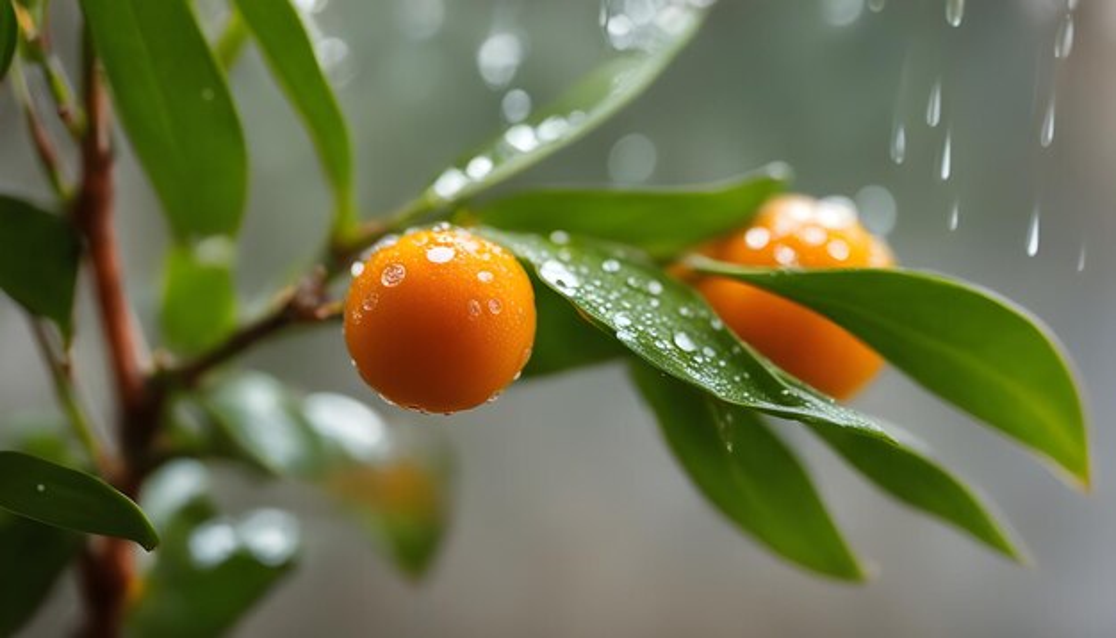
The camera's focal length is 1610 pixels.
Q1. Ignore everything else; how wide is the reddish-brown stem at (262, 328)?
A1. 4 millimetres

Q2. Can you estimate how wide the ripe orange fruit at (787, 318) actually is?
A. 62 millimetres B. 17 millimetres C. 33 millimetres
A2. C.

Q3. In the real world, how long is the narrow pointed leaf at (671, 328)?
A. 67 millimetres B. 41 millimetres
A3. A.

